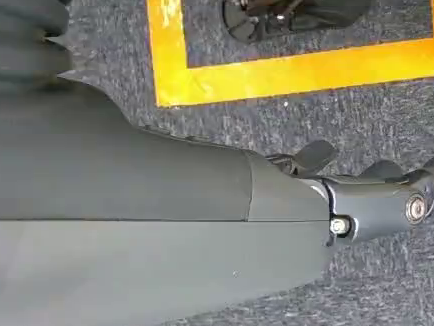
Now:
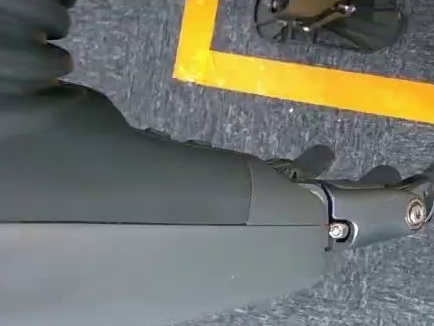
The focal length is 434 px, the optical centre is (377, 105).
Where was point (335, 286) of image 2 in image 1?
[377, 261]
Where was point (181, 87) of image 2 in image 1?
[168, 113]
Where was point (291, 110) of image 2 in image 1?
[286, 103]
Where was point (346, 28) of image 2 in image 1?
[318, 8]
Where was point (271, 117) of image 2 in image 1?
[268, 116]
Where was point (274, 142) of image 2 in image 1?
[277, 140]
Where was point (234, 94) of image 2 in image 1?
[224, 105]
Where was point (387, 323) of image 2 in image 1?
out of view
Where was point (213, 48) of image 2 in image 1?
[190, 66]
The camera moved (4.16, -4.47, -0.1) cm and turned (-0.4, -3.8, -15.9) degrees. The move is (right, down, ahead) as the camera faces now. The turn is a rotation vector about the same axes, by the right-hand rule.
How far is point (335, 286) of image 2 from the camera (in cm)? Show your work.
Same point in image 1: (377, 261)
Lens distortion: small
Without the rotation = (377, 261) rotated by (0.4, 3.8, 15.9) degrees = (363, 255)
Parallax in y = 255 - 286 = -31 px
Pixels from centre = 255 - 105 = 150 px
Depth = (focal length × move down - pixels from centre × move ahead) / parallax = (434 × (-4.47) - 150 × (-0.1)) / (-31) = (-1939.98 - (-15)) / (-31) = -1924.98 / (-31) = 62.1 cm
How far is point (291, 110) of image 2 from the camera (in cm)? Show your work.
Same point in image 1: (286, 103)
Lens distortion: small
Without the rotation = (286, 103) rotated by (0.4, 3.8, 15.9) degrees = (320, 79)
Parallax in y = 79 - 110 = -31 px
Pixels from centre = 79 - 105 = -26 px
Depth = (focal length × move down - pixels from centre × move ahead) / parallax = (434 × (-4.47) - (-26) × (-0.1)) / (-31) = (-1939.98 - 2.6) / (-31) = -1942.58 / (-31) = 62.7 cm
